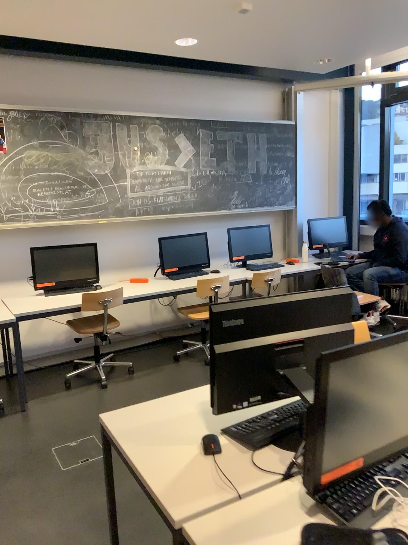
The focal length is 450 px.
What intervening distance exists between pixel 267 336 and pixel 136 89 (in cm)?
387

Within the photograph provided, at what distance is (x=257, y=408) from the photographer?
1.67 metres

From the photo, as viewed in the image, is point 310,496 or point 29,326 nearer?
point 310,496

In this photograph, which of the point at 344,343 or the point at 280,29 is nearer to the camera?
the point at 344,343

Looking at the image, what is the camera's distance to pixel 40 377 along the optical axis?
4055 millimetres

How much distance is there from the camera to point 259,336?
157cm

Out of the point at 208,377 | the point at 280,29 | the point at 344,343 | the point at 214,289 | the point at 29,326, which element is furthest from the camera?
the point at 29,326

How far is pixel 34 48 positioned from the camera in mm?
4016

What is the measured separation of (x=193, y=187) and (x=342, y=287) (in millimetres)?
3403

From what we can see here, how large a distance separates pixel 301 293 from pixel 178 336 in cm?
342

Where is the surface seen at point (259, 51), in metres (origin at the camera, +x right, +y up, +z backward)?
(0.51, 1.96, -4.12)

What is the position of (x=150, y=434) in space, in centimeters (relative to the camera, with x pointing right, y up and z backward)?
(-18, -59, -159)

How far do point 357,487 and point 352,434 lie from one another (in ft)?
0.51

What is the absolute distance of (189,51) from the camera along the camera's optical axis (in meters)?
4.06

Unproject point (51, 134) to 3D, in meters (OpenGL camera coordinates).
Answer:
(-1.37, 1.19, -4.08)

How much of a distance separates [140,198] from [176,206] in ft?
1.38

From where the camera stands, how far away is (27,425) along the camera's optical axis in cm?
317

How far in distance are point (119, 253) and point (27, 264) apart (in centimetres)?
93

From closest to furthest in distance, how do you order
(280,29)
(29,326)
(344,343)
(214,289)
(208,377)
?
1. (208,377)
2. (344,343)
3. (280,29)
4. (214,289)
5. (29,326)

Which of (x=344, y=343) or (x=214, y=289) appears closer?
(x=344, y=343)

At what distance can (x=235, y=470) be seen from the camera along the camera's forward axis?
1.36 metres

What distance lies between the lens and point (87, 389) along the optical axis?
12.2 ft

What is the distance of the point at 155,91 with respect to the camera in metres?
4.81
